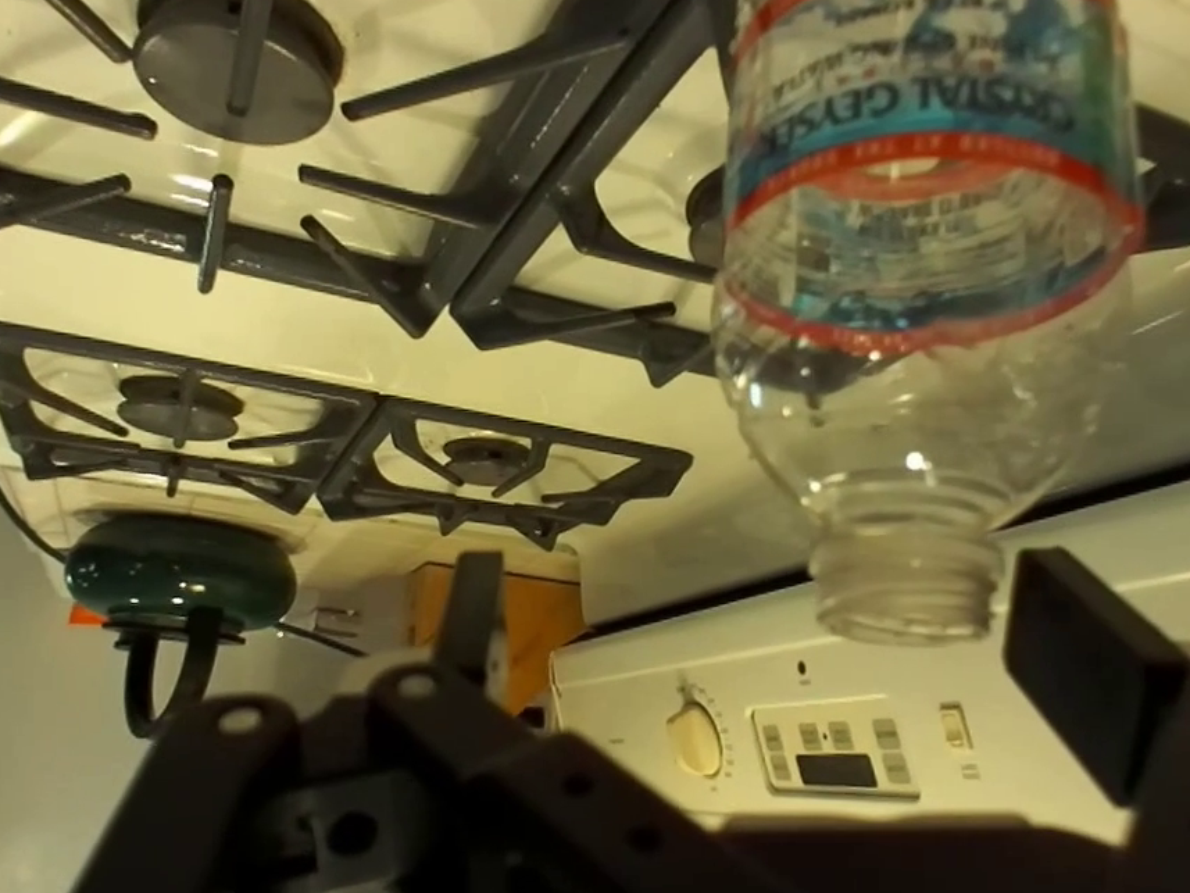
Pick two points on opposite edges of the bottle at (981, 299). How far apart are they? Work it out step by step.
Actual span ~ 6.1 cm
Endpoints: (718, 279), (1128, 311)
Span in the image = sqrt((1128 - 718)**2 + (311 - 279)**2) = 411 px
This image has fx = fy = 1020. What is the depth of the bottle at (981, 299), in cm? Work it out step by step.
Depth = focal length * actual span / span in the image = 1020 * 6.1 / 411 = 15.1 cm
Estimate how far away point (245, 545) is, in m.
0.915
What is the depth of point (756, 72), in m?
0.167
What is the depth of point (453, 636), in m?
0.129
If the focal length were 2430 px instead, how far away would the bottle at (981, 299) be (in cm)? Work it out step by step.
Depth = focal length * actual span / span in the image = 2430 * 6.1 / 411 = 36.1 cm
